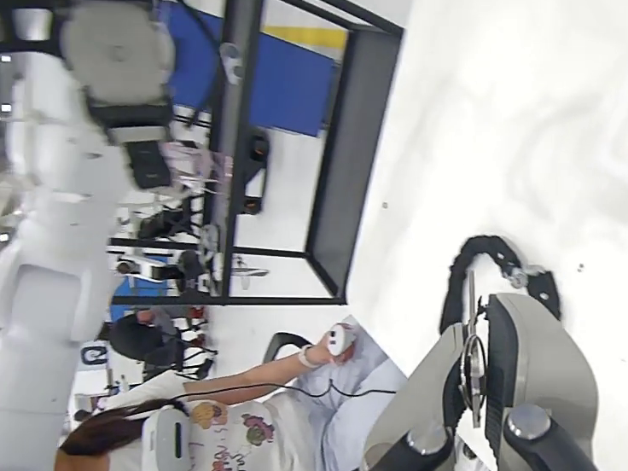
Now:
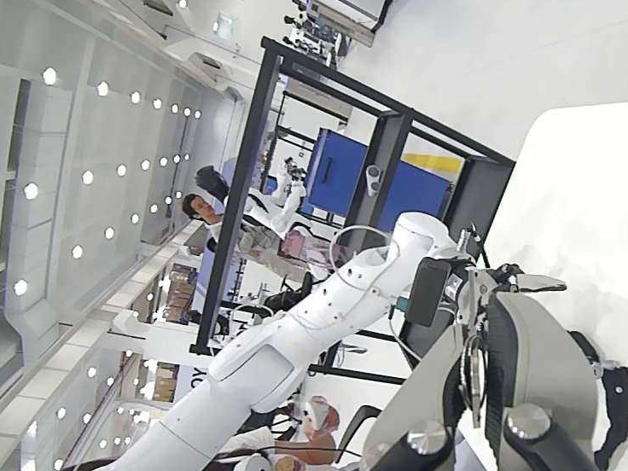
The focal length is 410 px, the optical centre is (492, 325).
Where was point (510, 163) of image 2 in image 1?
[398, 30]
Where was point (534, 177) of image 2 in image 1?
[432, 51]
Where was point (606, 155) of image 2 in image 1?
[512, 16]
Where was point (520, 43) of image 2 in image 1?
out of view
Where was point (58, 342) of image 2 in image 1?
out of view
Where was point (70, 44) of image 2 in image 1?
out of view
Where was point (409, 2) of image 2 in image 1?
out of view
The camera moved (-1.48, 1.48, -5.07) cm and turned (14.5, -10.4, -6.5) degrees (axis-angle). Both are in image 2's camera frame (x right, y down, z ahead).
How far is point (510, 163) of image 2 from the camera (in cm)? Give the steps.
Same point in image 1: (398, 30)
Lens distortion: too large to triangulate
Depth ≈ 118.1 cm
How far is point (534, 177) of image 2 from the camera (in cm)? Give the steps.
Same point in image 1: (432, 51)
Lens distortion: too large to triangulate
Depth ≈ 72.7 cm
